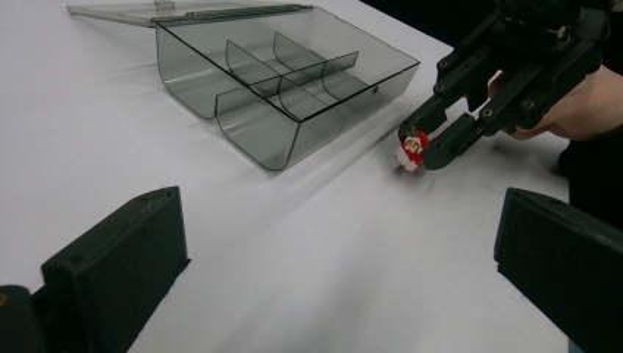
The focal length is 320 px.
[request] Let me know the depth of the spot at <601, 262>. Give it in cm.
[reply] 6
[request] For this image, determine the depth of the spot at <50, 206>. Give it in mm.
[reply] 145
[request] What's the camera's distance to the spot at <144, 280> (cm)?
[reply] 7
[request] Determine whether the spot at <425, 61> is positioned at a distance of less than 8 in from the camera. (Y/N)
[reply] N
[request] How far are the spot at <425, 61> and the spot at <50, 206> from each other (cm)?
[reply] 43
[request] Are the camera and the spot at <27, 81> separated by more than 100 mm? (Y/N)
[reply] Y
